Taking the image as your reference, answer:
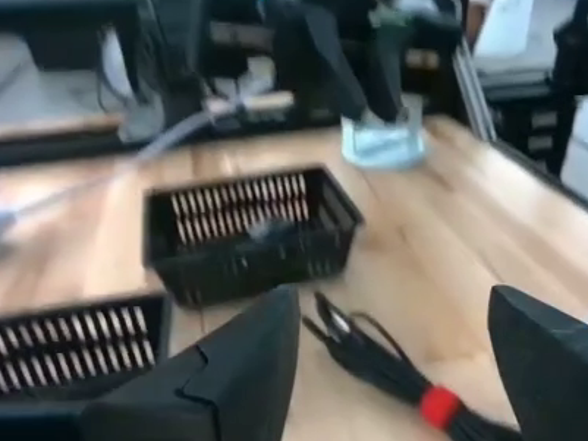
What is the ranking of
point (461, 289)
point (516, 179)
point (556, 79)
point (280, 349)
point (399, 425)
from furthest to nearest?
point (556, 79)
point (516, 179)
point (461, 289)
point (399, 425)
point (280, 349)

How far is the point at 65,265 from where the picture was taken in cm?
41.4

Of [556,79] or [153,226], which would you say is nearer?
[153,226]

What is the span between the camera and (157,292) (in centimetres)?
29.1

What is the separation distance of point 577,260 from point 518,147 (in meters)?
0.381

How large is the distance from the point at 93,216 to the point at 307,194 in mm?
210

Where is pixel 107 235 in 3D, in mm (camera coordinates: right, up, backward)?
(-165, -13, -450)

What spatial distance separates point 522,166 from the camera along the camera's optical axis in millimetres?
520

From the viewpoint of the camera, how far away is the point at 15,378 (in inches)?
11.69

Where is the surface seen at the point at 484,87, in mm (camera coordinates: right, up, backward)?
(284, 199, -678)

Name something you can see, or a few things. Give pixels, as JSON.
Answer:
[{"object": "red-black cable", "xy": [425, 409]}]

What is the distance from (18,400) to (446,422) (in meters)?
0.245

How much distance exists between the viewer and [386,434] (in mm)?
255

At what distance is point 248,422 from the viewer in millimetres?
71

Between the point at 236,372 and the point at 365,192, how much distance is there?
43.3cm

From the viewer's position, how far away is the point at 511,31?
339.8cm

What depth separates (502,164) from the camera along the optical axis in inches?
20.61
